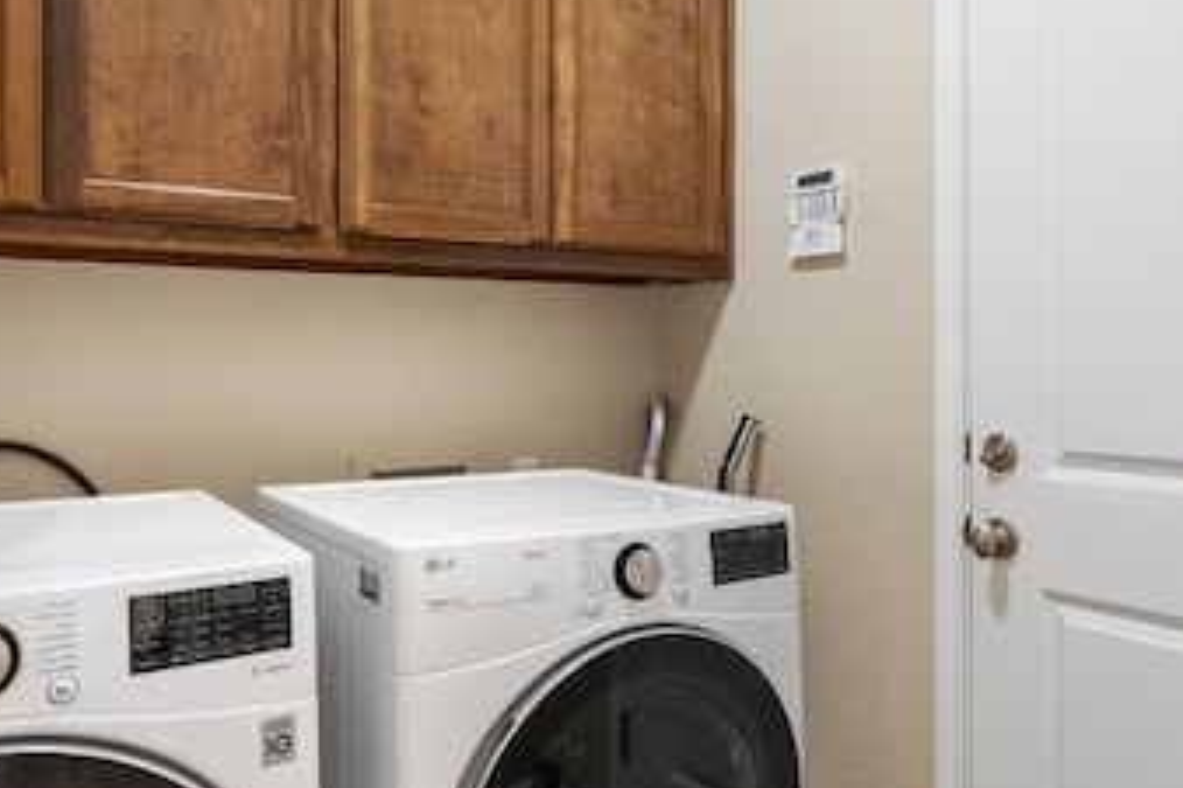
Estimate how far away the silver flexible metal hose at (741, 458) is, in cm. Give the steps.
Opposite edges: (754, 414), (723, 493)
Physical span ≈ 17.0 cm
Apparent span = √((754 − 723)² + (493 − 414)²) = 85 px
Focal length ≈ 1070 px
Distance = focal length × physical span ÷ apparent span = 1070 × 17.0 ÷ 85 = 214.0 cm
